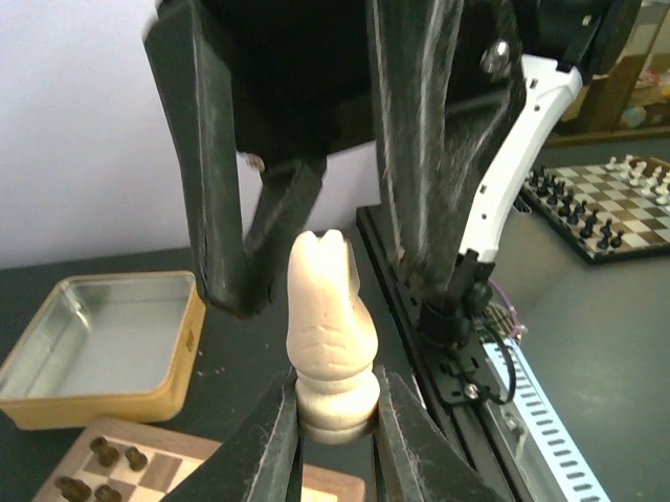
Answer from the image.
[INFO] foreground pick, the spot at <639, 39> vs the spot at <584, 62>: The spot at <584, 62>.
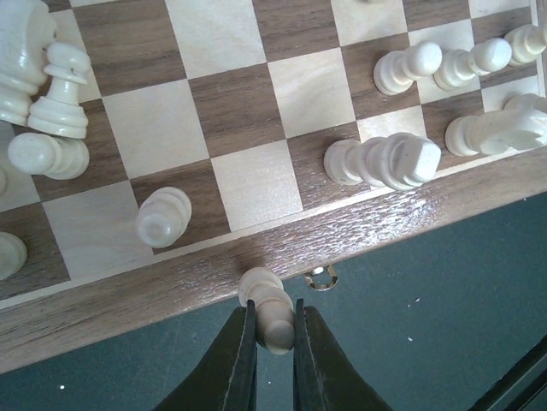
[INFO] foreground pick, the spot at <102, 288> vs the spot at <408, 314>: The spot at <102, 288>.
